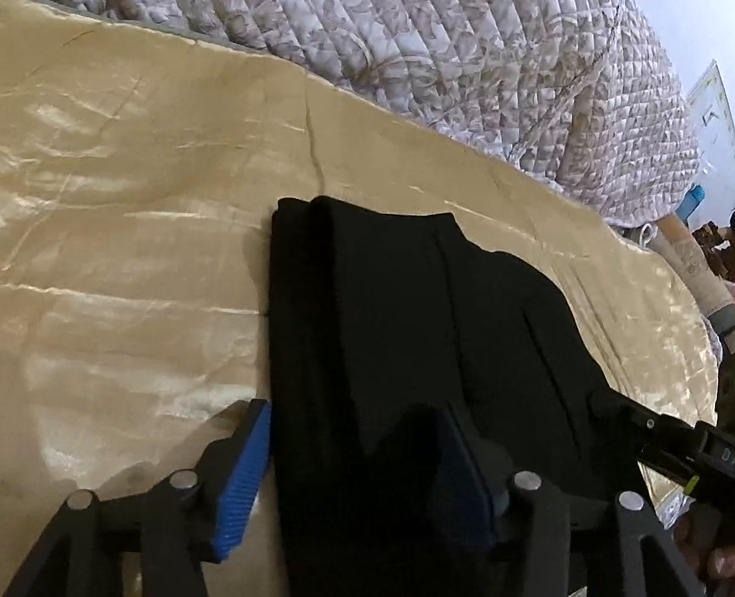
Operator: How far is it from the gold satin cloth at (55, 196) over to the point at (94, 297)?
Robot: 7.1 centimetres
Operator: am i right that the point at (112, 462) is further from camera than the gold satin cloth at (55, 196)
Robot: No
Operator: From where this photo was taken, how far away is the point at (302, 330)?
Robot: 13.4 centimetres
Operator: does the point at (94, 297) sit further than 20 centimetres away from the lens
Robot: No
